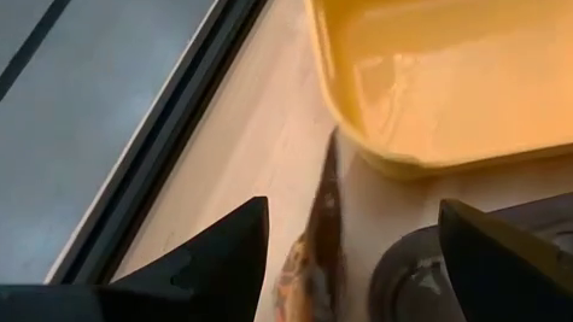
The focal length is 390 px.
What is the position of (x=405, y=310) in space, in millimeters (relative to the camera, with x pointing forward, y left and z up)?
(192, -59, -74)

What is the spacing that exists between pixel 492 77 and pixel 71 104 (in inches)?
56.09

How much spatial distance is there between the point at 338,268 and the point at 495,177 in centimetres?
9.7

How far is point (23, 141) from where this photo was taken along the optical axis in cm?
134.9

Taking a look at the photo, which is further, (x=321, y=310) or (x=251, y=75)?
(x=251, y=75)

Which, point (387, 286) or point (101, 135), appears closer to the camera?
point (387, 286)

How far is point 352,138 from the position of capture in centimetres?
15.1

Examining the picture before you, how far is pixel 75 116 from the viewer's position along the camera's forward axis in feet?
4.387

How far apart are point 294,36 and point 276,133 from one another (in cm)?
6.8

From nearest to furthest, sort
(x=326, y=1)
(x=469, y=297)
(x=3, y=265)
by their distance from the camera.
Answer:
(x=469, y=297) < (x=326, y=1) < (x=3, y=265)

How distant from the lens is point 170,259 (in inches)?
2.79

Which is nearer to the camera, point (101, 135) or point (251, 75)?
point (251, 75)

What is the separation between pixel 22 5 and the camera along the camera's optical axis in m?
1.563

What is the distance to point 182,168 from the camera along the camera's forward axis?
241 millimetres

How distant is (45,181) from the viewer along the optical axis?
50.52 inches

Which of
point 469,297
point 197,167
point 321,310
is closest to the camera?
point 469,297

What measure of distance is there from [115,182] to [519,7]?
263 mm

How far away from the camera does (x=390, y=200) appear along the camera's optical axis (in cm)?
21.1

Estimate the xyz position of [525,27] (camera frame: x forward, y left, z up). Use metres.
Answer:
(0.224, -0.145, 0.081)

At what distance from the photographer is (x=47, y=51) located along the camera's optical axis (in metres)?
1.445

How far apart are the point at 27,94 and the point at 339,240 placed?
60.81 inches

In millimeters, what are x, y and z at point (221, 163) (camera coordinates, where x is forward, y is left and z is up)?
(237, 39, -1)

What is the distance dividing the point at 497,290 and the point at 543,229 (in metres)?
0.145
